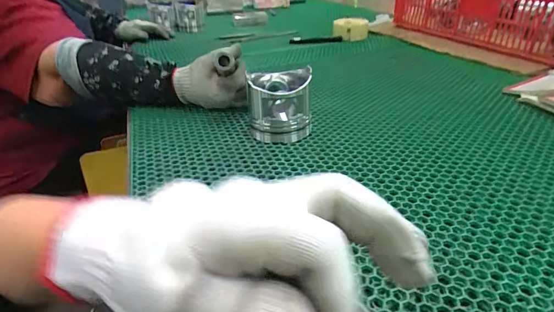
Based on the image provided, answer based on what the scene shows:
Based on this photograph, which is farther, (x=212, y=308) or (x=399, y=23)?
(x=399, y=23)

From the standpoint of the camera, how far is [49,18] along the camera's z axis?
0.61m

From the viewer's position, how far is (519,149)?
0.45 m

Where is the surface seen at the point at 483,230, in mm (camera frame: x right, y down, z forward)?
(193, 70, 330)

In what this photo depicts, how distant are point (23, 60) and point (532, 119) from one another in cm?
81.3

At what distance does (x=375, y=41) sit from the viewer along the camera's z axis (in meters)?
1.00

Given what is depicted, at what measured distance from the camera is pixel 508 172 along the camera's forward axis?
0.41 m

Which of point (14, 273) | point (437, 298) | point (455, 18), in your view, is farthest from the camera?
point (455, 18)

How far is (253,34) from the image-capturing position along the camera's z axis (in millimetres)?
1141

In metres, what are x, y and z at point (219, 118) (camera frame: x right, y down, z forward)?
(-0.093, -0.060, 0.566)

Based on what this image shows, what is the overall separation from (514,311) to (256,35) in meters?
1.05

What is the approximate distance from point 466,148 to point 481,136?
0.163 ft

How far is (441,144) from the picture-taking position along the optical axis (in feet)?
1.53

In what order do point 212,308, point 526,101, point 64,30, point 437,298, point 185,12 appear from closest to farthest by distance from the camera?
point 212,308
point 437,298
point 526,101
point 64,30
point 185,12

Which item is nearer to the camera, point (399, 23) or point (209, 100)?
point (209, 100)

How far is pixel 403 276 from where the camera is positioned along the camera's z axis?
13.7cm

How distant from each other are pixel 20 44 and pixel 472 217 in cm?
70.9

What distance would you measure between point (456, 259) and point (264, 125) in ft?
0.92

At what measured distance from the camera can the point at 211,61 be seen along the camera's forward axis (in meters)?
0.51

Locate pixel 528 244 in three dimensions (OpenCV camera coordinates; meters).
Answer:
(0.224, 0.078, 0.314)

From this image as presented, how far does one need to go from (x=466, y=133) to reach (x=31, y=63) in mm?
693

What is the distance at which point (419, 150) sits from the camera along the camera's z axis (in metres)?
0.46

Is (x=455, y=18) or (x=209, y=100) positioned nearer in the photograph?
(x=209, y=100)
